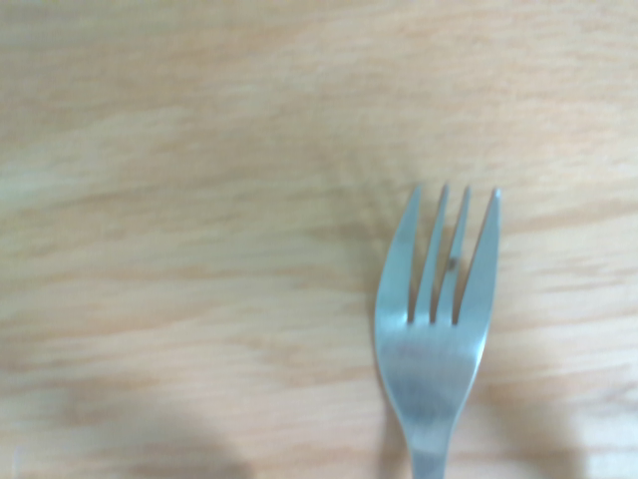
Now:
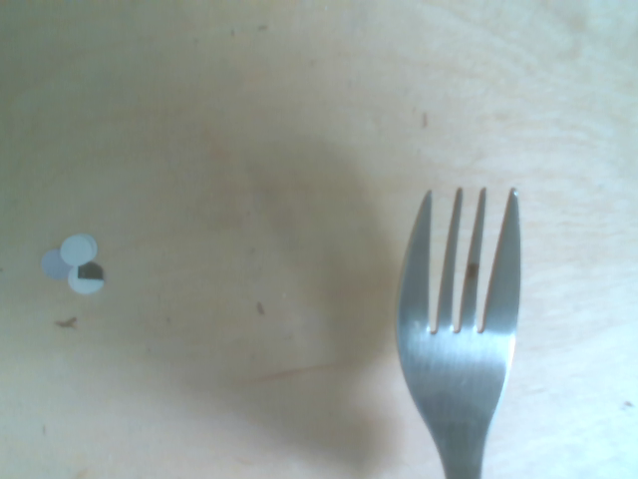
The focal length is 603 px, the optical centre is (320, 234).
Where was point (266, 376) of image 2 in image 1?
out of view
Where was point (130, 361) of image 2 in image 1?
out of view
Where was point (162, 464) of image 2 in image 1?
out of view
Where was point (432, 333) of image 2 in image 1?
moved
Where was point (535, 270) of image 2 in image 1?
out of view
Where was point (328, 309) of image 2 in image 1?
out of view
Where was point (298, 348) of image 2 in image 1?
out of view
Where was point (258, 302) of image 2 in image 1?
out of view
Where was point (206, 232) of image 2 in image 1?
out of view
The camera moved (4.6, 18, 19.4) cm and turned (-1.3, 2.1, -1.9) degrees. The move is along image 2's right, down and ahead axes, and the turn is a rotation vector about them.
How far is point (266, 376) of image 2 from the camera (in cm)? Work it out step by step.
In image 1: out of view, so can't triangulate
Depth by eye ≈ 16.4 cm
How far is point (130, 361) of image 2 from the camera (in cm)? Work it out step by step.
In image 1: out of view, so can't triangulate
Depth by eye ≈ 16.1 cm
